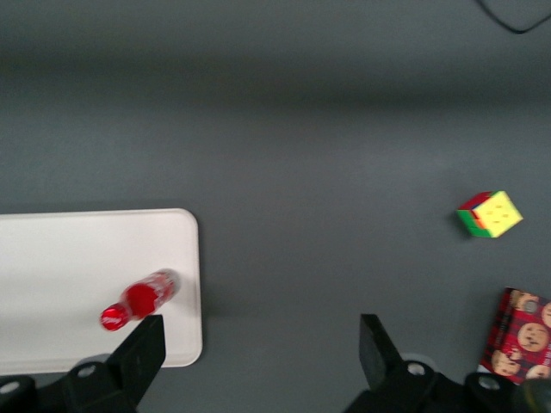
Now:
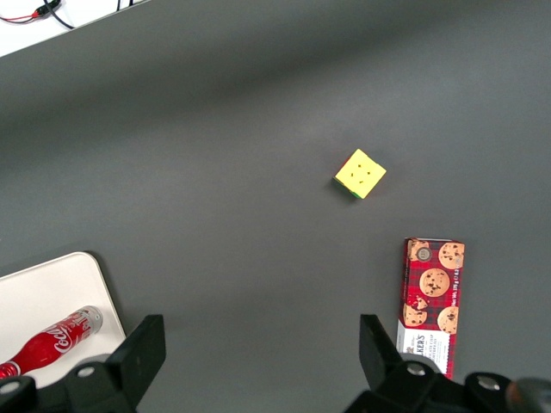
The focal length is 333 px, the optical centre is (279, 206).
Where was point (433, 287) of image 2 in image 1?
[531, 341]
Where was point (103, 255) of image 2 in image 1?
[202, 220]
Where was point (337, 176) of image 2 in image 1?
[473, 210]
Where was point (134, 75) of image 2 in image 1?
[296, 55]
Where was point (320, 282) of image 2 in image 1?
[416, 308]
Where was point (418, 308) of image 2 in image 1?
[512, 358]
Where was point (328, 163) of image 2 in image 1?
[455, 196]
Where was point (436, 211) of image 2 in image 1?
[539, 269]
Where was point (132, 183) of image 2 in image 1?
[259, 157]
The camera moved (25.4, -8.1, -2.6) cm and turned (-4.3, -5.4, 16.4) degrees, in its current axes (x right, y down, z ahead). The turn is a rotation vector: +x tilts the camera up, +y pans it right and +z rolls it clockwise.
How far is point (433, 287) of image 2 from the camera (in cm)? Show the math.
In image 1: (531, 341)
Lens distortion: small
Without the rotation = (531, 341) rotated by (4.3, 5.4, -16.4) degrees = (605, 238)
Parallax in x = 605 − 433 = 172 px
Pixels from centre = 605 − 279 = 326 px
Depth = (focal length × move right − pixels from centre × move ahead) ÷ parallax = (333 × 25.4 − 326 × (-2.6)) ÷ 172 = (8458.2 − (-847.6)) ÷ 172 = 9305.8 ÷ 172 = 54.1 cm
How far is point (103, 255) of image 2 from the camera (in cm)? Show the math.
In image 1: (202, 220)
Lens distortion: small
Without the rotation = (202, 220) rotated by (4.3, 5.4, -16.4) degrees = (238, 212)
Parallax in x = 238 − 103 = 135 px
Pixels from centre = 238 − 279 = -41 px
Depth = (focal length × move right − pixels from centre × move ahead) ÷ parallax = (333 × 25.4 − (-41) × (-2.6)) ÷ 135 = (8458.2 − 106.6) ÷ 135 = 8351.6 ÷ 135 = 61.9 cm
